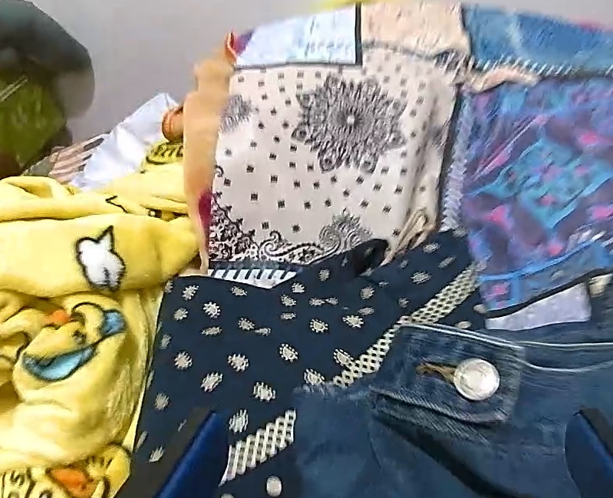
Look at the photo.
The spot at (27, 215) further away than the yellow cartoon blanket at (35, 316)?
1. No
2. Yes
2. Yes
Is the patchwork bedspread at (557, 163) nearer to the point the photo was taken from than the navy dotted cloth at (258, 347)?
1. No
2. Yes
1. No
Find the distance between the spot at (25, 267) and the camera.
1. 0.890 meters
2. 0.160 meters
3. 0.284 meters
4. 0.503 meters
3. 0.284 meters
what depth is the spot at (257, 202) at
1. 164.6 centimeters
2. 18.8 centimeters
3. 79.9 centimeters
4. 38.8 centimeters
4. 38.8 centimeters
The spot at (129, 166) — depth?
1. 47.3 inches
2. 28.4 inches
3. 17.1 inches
2. 28.4 inches
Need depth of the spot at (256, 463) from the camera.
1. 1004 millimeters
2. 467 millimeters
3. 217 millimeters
3. 217 millimeters
